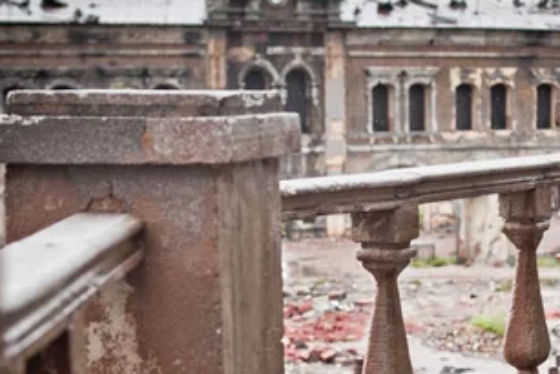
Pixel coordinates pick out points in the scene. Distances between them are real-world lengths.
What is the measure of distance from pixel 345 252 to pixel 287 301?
834 centimetres

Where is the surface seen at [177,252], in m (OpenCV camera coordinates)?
(-0.21, 0.13, 2.77)

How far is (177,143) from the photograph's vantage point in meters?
2.70

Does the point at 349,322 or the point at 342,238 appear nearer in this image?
the point at 349,322

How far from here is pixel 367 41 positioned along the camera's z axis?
37648mm

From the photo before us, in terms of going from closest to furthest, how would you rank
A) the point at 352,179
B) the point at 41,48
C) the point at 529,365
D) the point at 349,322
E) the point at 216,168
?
1. the point at 216,168
2. the point at 352,179
3. the point at 529,365
4. the point at 349,322
5. the point at 41,48

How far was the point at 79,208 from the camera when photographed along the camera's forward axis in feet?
9.18

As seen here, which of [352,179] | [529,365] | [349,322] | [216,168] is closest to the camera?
[216,168]

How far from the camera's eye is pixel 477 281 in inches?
1119

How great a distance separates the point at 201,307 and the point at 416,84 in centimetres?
3591

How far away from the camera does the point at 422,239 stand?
3684 centimetres

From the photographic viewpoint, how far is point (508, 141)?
39.1 m

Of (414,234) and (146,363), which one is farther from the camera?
(414,234)

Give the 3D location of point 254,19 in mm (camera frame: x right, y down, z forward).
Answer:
(-674, -4486, 36859)

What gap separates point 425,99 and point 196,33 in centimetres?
681

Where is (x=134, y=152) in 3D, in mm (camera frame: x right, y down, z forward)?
(-287, -68, 2719)

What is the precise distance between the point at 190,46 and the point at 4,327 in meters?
34.9

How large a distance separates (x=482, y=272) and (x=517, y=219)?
25231mm

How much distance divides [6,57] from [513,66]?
46.2 feet

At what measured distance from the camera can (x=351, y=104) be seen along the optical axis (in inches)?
1479

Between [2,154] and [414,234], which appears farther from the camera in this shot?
[414,234]

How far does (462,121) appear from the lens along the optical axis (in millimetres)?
38848

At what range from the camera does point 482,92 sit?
38851mm
